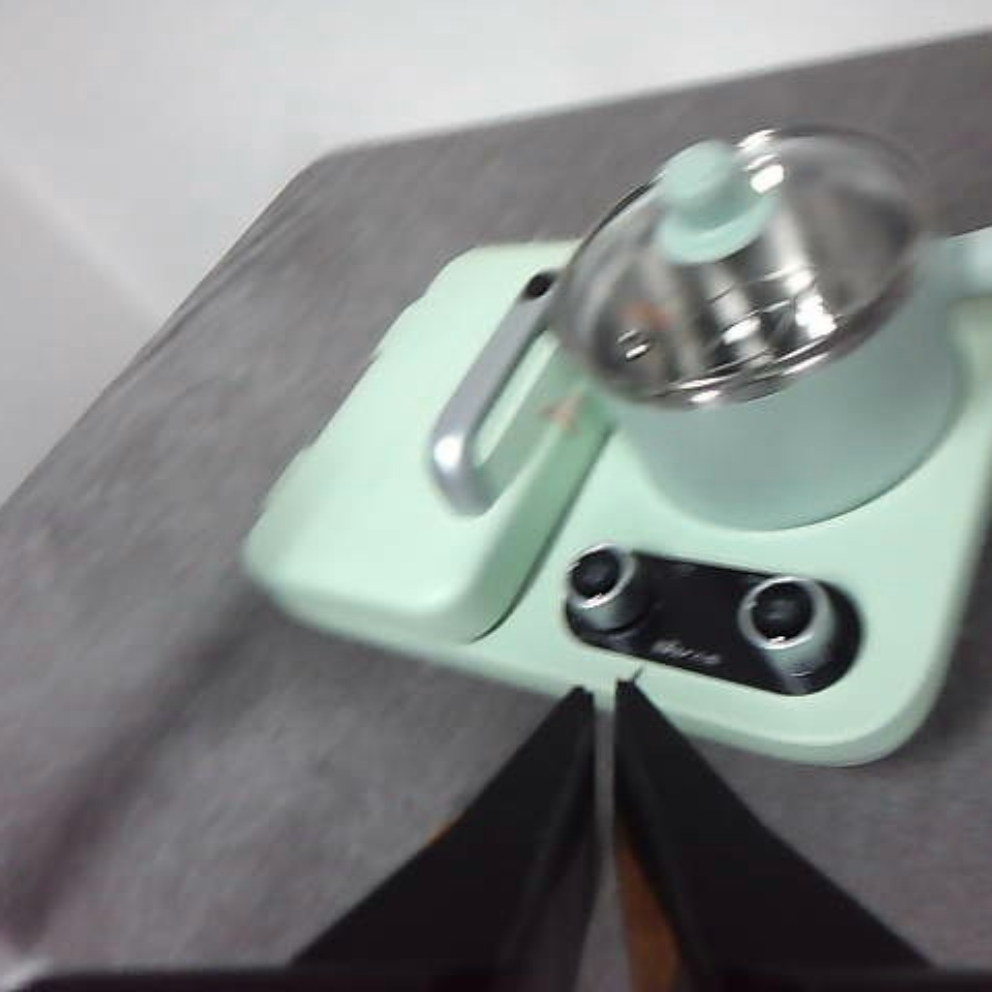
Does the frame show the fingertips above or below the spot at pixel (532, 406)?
below

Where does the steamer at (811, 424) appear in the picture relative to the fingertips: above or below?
above

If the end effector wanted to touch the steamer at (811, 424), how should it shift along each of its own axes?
3.1 in to the right, then 1.2 in down, then 9.0 in forward

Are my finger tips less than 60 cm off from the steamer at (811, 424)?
yes

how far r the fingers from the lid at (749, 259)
approximately 11.8 in

